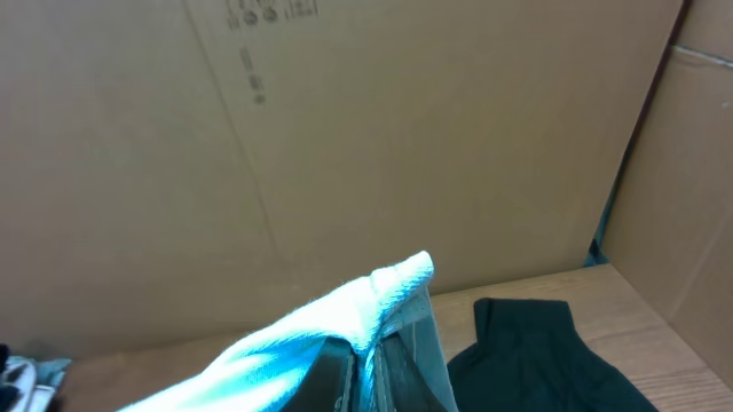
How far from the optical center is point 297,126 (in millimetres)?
543

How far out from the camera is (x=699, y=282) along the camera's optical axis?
1.970 feet

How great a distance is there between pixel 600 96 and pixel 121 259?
84.7 cm

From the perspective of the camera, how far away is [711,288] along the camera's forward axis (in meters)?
0.582

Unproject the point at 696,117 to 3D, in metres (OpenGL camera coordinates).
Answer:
(0.487, 0.127, -0.537)

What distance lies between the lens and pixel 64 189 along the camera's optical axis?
555 mm

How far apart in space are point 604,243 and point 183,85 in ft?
2.856

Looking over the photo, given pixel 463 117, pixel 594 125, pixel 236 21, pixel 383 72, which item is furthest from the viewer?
pixel 594 125

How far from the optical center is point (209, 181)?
1.905ft

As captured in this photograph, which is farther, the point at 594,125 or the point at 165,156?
the point at 594,125

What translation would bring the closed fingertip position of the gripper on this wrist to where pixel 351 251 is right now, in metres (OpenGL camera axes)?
(-0.023, -0.055, -0.621)

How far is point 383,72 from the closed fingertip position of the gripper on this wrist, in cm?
46.9

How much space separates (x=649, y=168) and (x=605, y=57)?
0.238 metres

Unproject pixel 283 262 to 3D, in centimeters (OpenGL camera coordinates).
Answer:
(-15.3, -11.2, -71.2)

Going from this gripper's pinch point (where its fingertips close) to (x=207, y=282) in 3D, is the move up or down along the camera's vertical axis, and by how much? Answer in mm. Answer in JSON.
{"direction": "down", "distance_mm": 117}

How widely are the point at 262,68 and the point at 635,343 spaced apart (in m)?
0.778

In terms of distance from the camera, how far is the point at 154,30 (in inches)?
17.33

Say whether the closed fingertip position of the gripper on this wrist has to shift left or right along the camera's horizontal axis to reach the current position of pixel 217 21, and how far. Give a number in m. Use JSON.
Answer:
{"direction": "left", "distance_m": 0.176}

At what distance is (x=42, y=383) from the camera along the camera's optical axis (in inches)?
30.13

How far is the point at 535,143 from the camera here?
61.5 centimetres

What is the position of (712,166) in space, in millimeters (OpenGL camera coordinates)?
(506, 55, -532)

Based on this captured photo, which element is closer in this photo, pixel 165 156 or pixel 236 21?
pixel 236 21

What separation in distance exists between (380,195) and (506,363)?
1.246ft

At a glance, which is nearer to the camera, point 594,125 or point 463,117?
point 463,117

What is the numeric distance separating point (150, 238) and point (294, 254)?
0.818ft

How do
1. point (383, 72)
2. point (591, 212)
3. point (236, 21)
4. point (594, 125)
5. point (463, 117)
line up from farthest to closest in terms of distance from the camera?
point (591, 212) > point (594, 125) > point (463, 117) > point (383, 72) > point (236, 21)

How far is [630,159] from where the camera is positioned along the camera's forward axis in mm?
678
